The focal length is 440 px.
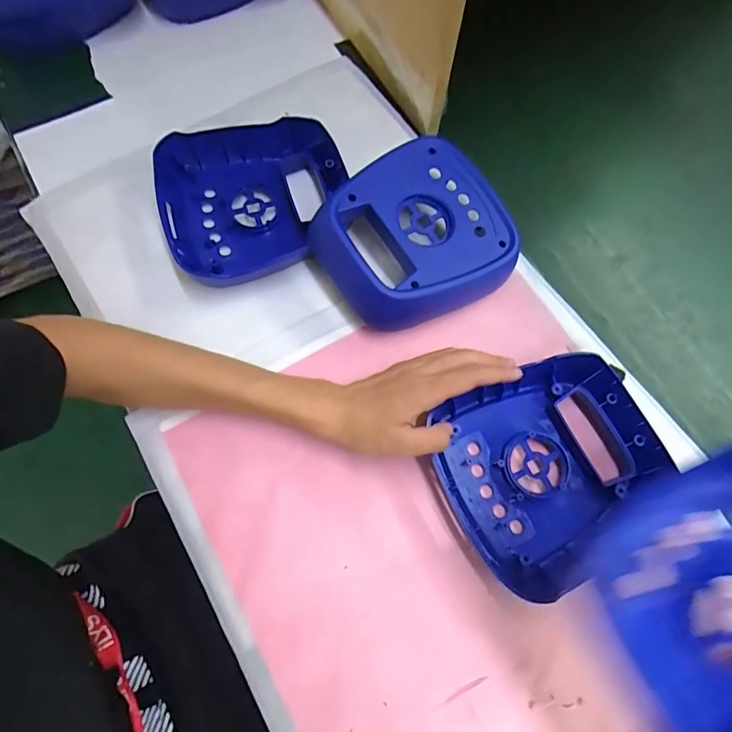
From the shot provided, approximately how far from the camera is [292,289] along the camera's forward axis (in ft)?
1.418

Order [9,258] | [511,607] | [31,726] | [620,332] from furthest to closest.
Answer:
[9,258] → [620,332] → [511,607] → [31,726]

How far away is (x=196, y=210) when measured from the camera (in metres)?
0.452

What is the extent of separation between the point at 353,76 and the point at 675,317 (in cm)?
50.6

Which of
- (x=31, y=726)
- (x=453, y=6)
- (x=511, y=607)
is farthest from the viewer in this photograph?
(x=453, y=6)

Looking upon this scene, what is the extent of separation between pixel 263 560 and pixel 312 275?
0.261 meters

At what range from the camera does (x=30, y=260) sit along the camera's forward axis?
105.0 centimetres

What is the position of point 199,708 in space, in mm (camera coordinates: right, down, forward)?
(-173, 356, 457)

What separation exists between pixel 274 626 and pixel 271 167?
446mm

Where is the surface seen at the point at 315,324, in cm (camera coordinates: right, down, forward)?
(-4.9, -3.9, 41.9)

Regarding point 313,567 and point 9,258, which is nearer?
point 313,567

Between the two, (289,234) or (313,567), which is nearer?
(313,567)

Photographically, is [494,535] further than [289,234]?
No

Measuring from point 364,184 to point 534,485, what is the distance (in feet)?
1.009

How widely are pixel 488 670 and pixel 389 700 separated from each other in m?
0.079

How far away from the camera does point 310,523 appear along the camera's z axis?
363mm

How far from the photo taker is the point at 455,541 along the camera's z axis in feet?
1.200

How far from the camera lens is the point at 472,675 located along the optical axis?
0.336 metres

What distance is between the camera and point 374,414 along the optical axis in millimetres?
343

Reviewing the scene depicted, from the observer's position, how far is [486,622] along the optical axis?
0.347 m

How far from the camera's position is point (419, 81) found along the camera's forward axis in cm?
50.0

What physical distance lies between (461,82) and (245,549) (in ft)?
1.697

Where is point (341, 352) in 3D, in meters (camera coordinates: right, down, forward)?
(-0.023, -0.013, 0.413)
